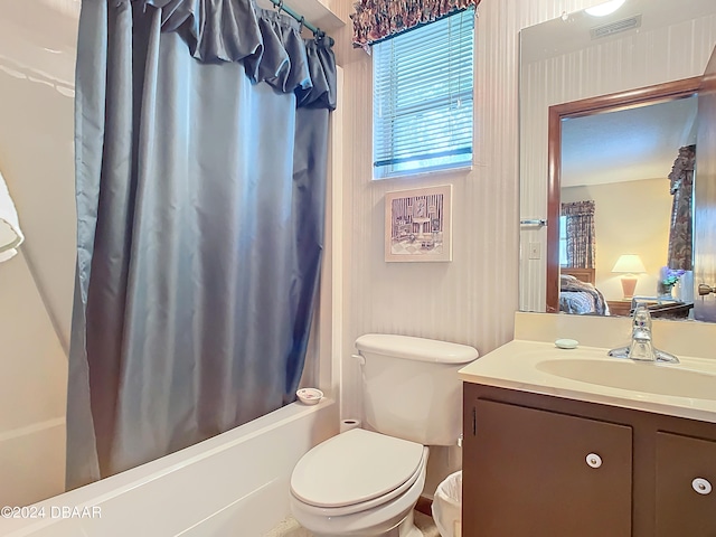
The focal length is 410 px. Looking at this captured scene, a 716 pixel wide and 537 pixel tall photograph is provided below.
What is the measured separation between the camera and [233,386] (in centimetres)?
156

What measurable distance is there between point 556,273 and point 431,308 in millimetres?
479

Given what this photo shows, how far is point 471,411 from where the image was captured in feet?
3.44

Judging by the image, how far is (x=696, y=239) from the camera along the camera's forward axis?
120cm

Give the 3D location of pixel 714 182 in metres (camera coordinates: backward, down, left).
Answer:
(-1.15, -0.24, -1.00)

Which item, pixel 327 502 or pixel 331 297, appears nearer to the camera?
pixel 327 502

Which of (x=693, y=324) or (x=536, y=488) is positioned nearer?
(x=536, y=488)

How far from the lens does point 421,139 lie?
66.7 inches

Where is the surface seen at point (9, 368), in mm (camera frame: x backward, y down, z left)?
(-1337, 327, 1138)

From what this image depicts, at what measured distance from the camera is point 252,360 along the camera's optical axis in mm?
1621

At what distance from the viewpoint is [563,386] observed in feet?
3.05

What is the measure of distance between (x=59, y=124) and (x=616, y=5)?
1889mm

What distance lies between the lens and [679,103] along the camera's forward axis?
122 cm

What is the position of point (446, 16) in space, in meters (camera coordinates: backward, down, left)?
(-1.55, -0.95, -0.34)

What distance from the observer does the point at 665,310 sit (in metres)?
1.23

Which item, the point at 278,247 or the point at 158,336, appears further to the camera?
the point at 278,247

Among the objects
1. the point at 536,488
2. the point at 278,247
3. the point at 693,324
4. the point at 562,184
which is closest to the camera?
the point at 536,488

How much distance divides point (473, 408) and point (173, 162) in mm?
1162

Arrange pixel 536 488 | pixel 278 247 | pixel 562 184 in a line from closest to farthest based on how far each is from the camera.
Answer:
pixel 536 488 → pixel 562 184 → pixel 278 247

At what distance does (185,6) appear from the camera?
1.28 m

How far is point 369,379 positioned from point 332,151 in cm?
102

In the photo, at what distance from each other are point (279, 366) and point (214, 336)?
1.14 ft

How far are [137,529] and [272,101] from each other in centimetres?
153
